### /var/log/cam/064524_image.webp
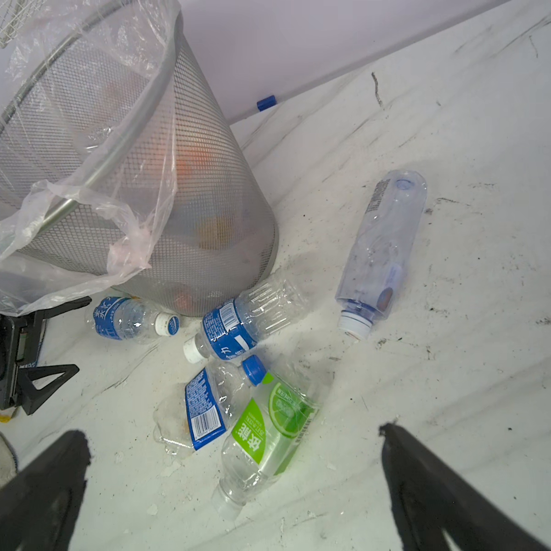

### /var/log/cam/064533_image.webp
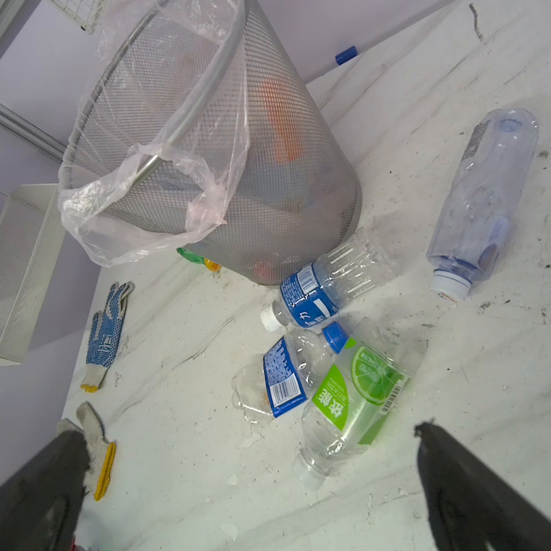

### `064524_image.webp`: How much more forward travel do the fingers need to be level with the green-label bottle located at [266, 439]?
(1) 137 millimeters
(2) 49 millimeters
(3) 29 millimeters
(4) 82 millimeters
(1) 137 millimeters

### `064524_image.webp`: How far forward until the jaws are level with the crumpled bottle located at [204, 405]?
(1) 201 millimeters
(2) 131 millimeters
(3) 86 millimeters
(1) 201 millimeters

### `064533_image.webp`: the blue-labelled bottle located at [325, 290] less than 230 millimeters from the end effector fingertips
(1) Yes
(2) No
(2) No

